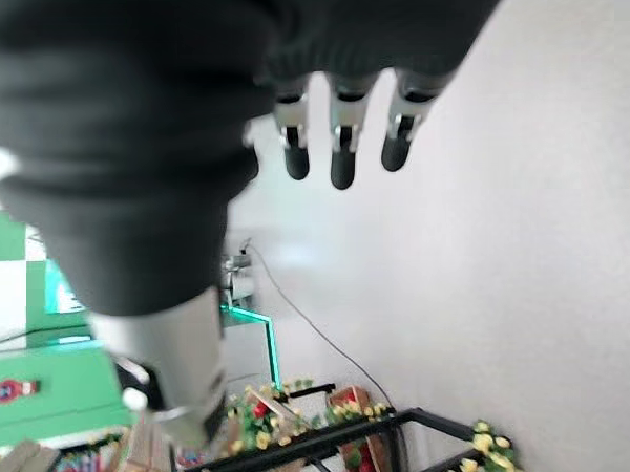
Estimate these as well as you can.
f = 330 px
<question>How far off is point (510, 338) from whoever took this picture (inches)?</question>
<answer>Roughly 30.9 in from the viewpoint.</answer>
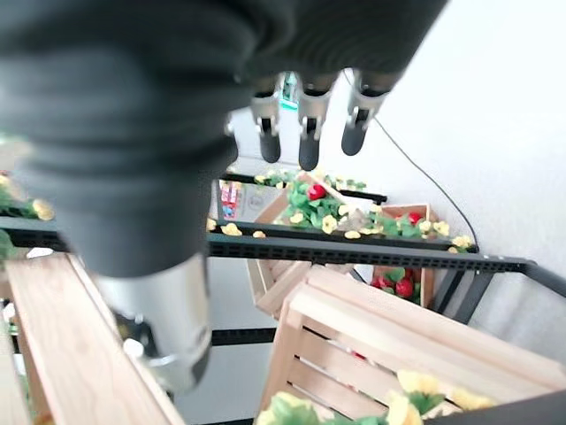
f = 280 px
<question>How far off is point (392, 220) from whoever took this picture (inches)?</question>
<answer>Roughly 29.7 in from the viewpoint.</answer>
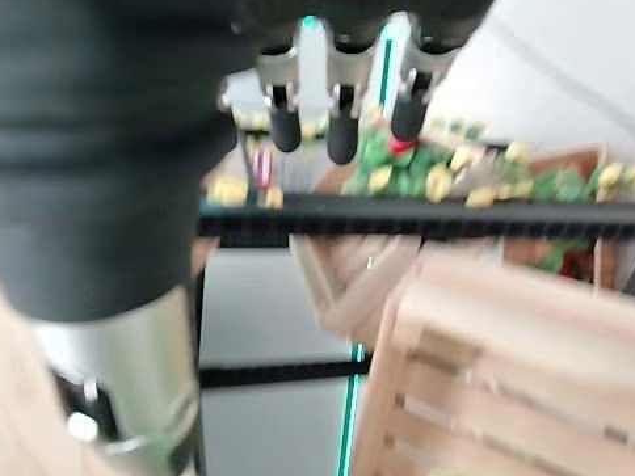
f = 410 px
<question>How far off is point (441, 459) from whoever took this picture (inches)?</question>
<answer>Roughly 16.7 in from the viewpoint.</answer>
